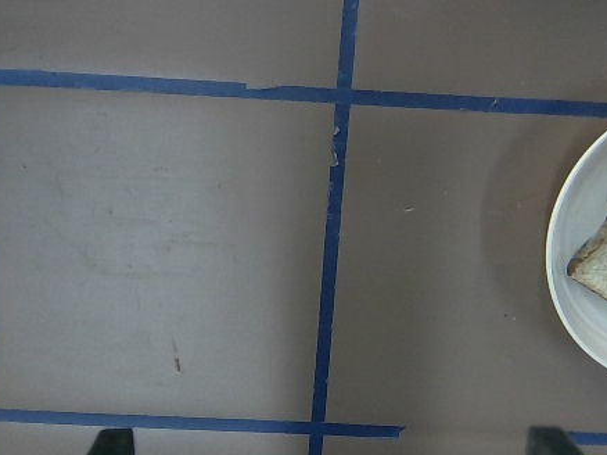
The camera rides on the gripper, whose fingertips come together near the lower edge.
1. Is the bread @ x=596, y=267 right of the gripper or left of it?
Right.
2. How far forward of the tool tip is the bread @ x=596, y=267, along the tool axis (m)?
About 0.275 m.
